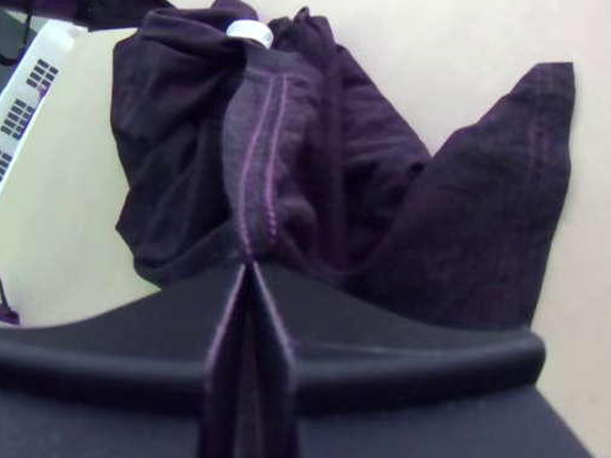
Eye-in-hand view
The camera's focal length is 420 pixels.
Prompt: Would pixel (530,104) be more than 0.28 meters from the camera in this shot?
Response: no

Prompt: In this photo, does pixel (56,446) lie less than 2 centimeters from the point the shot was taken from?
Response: no

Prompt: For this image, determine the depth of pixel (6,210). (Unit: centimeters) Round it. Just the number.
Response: 57

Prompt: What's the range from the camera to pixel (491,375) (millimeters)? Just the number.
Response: 43

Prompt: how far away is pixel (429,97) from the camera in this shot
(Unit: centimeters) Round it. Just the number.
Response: 25

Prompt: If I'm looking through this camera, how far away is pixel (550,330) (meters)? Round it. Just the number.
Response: 0.18

